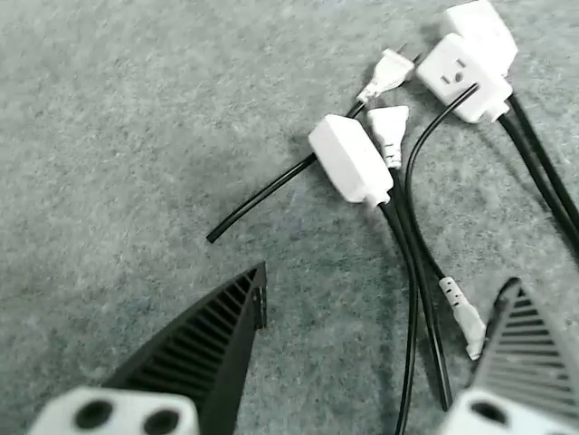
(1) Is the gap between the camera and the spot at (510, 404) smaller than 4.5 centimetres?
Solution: No.
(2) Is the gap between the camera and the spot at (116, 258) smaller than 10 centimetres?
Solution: No.
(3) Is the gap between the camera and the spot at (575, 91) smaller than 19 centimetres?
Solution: No.
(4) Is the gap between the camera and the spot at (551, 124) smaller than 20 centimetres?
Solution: No.
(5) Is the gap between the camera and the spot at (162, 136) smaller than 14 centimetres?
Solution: No.
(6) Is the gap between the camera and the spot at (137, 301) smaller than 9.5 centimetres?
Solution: No.
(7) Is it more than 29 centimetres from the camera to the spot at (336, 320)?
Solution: No.
